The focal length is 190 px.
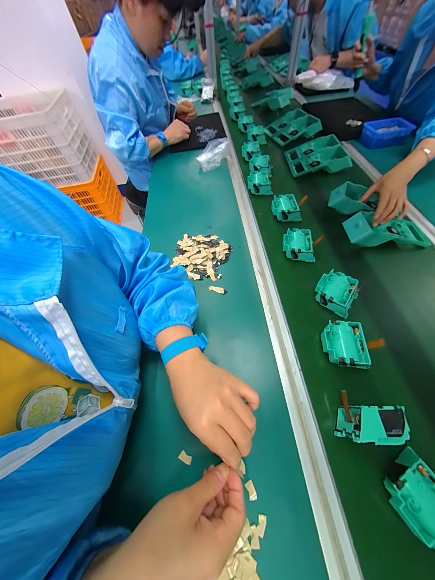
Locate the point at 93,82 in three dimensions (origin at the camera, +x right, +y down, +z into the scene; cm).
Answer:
(-40.7, -68.1, 63.6)

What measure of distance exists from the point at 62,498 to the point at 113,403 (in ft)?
0.253

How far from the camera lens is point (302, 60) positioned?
136.3cm

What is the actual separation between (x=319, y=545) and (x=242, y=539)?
96 mm

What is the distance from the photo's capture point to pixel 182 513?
187mm

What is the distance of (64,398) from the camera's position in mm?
197

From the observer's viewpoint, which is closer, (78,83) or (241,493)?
(241,493)

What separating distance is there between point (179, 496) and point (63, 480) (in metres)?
0.110

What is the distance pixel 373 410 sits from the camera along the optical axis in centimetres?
25.5

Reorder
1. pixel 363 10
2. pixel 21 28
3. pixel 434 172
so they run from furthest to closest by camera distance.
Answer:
pixel 21 28
pixel 363 10
pixel 434 172

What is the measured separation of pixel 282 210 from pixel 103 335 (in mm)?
510

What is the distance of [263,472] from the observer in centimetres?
28.3

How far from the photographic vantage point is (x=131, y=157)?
709 millimetres

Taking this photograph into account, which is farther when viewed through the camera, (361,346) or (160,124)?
(160,124)

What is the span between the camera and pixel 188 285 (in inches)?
13.04

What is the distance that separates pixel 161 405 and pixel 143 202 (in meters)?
1.048

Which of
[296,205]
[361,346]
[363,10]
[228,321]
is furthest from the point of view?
[363,10]

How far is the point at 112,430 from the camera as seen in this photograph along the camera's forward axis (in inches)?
8.83

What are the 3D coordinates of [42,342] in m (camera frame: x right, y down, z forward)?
(-0.157, 0.047, 0.174)

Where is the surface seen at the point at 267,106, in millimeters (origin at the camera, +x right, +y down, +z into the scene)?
(261, -963, 1015)

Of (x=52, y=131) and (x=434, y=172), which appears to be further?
(x=52, y=131)

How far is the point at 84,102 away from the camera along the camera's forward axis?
1.383 meters

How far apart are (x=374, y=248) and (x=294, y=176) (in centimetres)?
37.1
